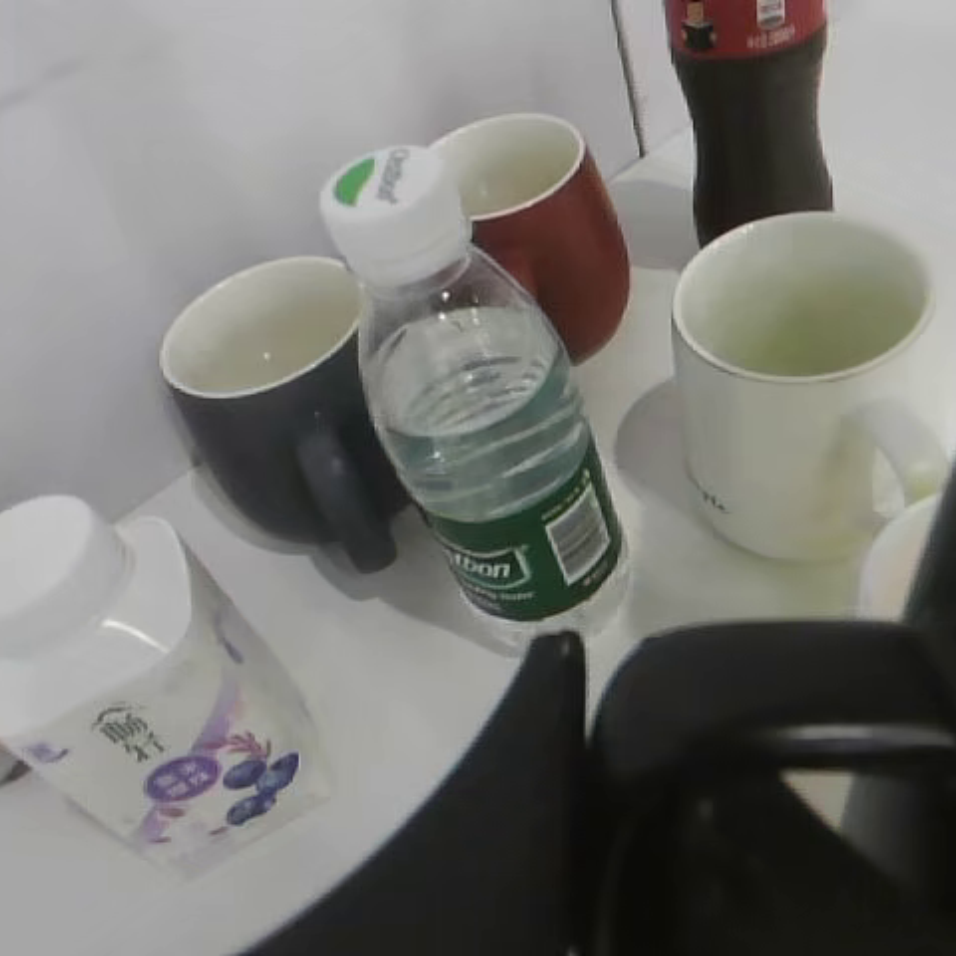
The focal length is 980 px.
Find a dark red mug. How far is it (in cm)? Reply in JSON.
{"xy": [528, 210], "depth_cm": 38.2}
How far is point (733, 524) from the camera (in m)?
0.341
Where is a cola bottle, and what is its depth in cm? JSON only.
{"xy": [755, 110], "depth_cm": 38.8}
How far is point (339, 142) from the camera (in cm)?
42.1
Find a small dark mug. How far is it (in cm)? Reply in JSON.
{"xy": [277, 389], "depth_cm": 32.9}
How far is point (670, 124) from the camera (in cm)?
55.4
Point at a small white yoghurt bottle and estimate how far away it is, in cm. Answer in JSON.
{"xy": [98, 678], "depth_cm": 24.6}
